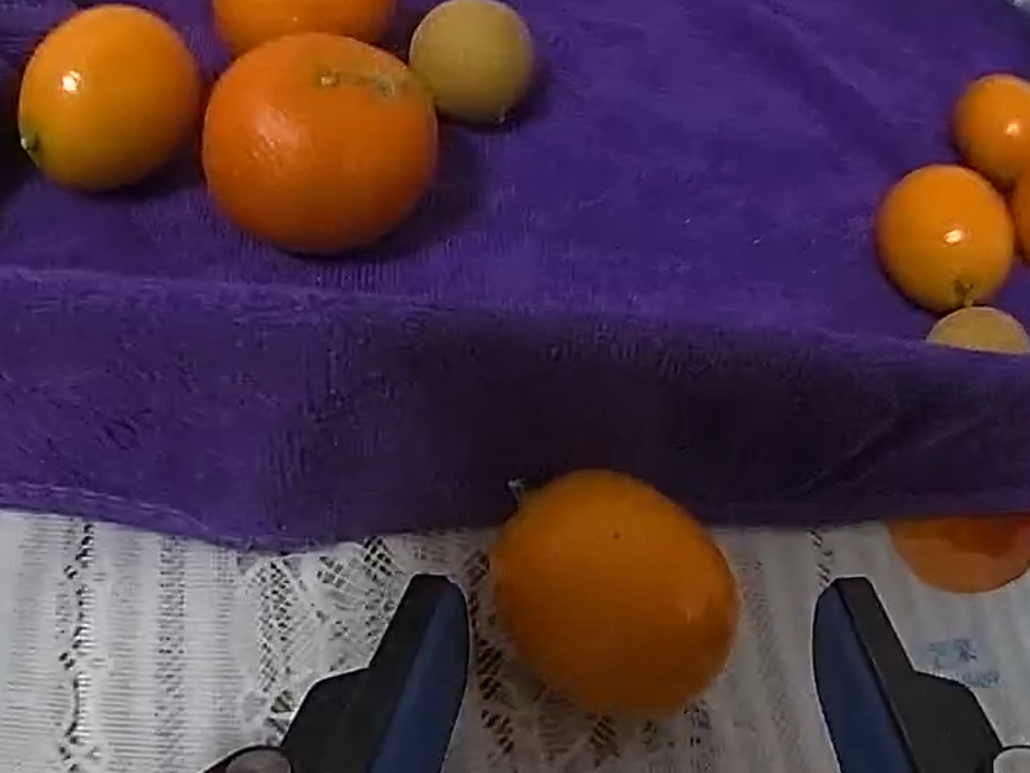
distance camera to the small brown-green round fruit at (472, 51) (cm): 17
foreground pick, the small orange at (609, 585) vs the deep purple terry towel: small orange
the small orange at (609, 585)_width (cm): 4
